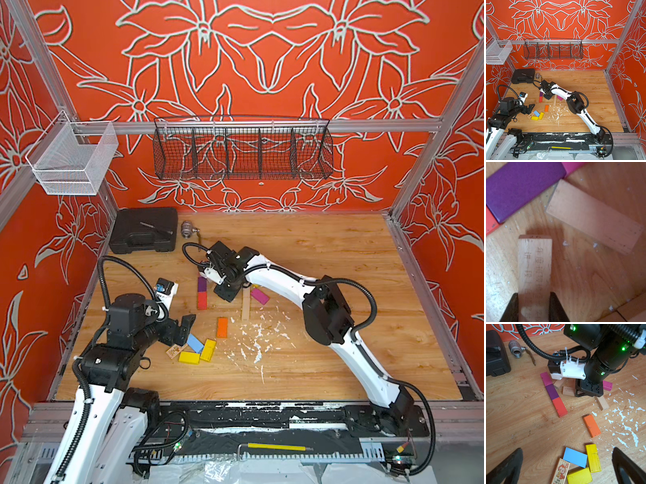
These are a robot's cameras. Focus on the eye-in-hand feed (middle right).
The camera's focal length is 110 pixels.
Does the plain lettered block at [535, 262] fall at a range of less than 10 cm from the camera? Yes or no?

yes

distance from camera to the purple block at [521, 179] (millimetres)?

About 72 mm.

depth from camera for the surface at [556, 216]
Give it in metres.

Approximately 0.086 m.

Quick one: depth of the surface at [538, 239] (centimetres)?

Close to 7.8 cm.

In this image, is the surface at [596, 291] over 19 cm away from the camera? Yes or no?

no

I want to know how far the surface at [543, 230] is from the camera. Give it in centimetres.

Depth: 9.7 cm.

